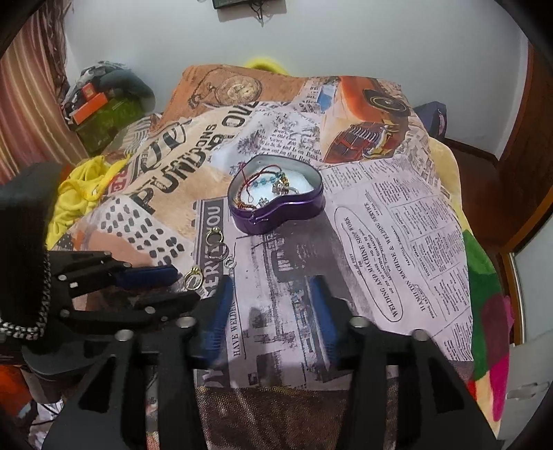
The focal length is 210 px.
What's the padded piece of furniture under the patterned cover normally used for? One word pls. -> Sleeping
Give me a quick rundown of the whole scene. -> A bed with a patchwork-style patterned cover fills most of the view, with a purple container holding a few items sitting on it. Several small round pieces lie on the cover to the left of center. Black gripper hardware is in the foreground, and there's a pale wall at the back with a curtain on the left.
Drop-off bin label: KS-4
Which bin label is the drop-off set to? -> KS-4
Please tell me the depth of the bedspread at x=397, y=222 as seen from the camera. I need it in m. Leave out the unit. -> 0.196
